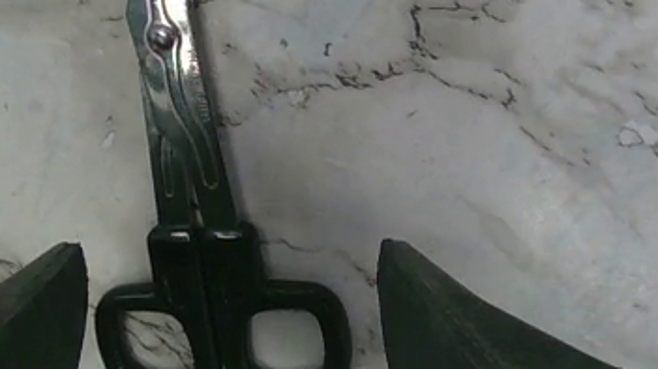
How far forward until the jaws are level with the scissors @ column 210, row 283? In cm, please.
0.7 cm.
